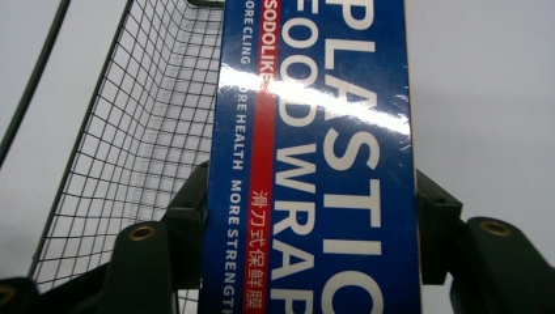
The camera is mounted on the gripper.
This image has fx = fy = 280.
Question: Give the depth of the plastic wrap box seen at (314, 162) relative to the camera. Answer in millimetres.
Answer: ~62 millimetres.

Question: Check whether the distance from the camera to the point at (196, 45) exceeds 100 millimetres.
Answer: Yep.

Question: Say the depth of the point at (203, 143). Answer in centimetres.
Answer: ~24.4 centimetres.

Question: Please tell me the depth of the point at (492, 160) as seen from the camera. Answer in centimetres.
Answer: ~21.9 centimetres.

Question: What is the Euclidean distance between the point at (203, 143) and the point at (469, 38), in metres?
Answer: ~0.247 metres.

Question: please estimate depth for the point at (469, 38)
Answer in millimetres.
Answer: ~244 millimetres.

